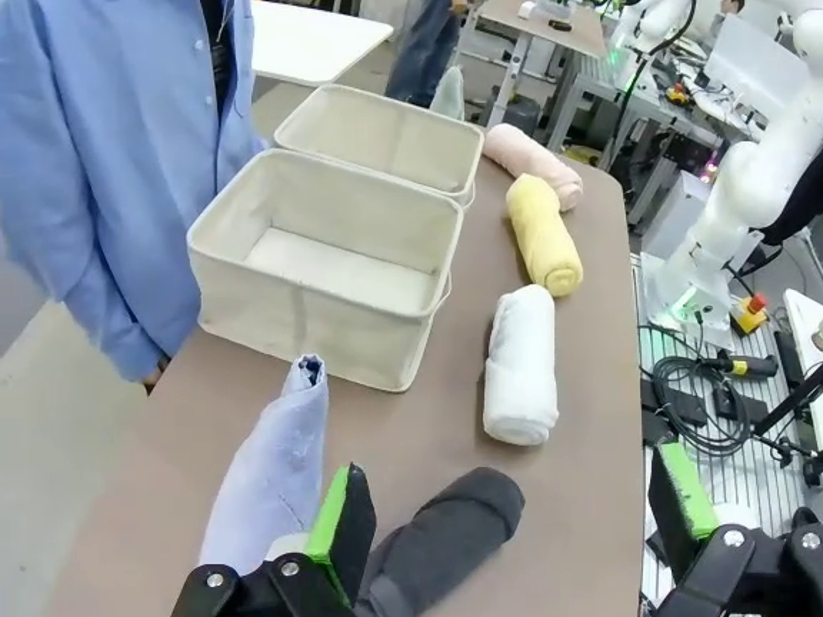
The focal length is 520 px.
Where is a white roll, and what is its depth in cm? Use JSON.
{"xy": [519, 406], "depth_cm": 55.7}
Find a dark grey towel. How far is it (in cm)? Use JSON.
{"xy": [472, 519], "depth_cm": 45.7}
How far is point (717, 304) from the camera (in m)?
1.03
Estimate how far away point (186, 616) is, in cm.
7.9
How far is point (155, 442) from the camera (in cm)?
48.2
